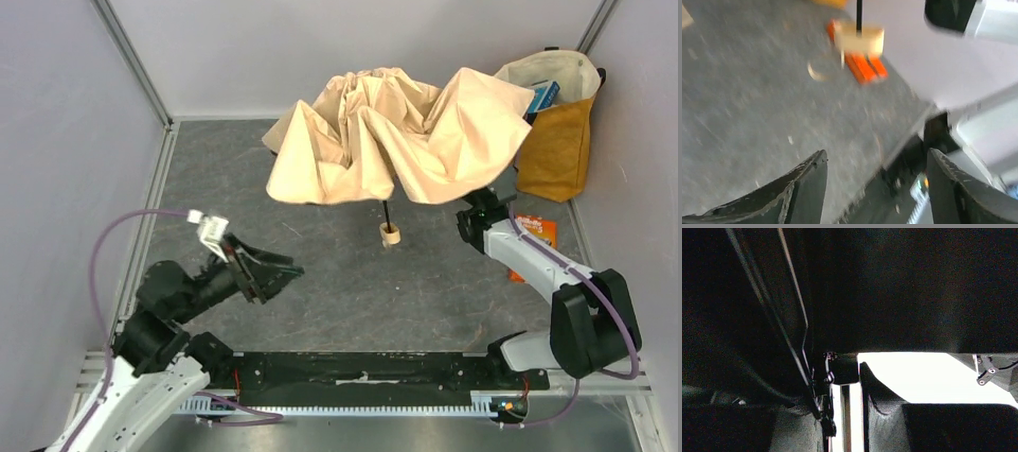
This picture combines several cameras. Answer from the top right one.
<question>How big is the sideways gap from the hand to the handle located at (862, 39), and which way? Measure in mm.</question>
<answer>17 mm left</answer>
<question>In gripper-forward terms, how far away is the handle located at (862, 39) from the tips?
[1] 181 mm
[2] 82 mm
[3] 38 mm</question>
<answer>1</answer>
